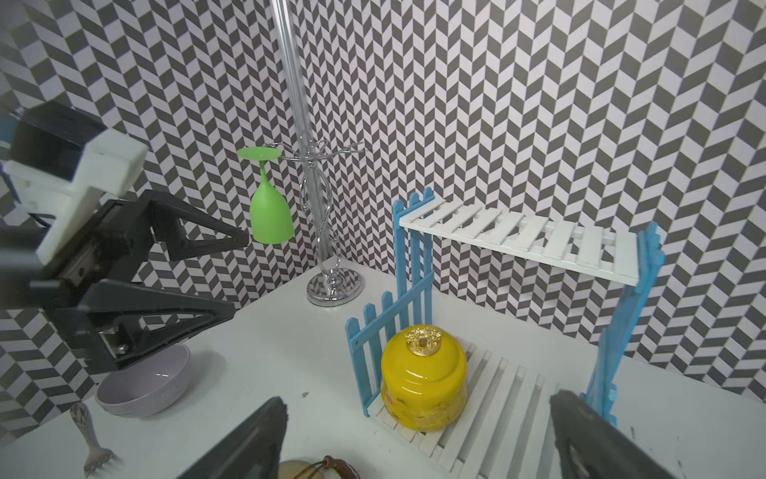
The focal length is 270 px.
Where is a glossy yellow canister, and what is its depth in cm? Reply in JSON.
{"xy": [424, 394], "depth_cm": 34.8}
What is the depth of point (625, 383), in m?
0.473
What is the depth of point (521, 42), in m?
0.423
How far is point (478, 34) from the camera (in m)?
0.449
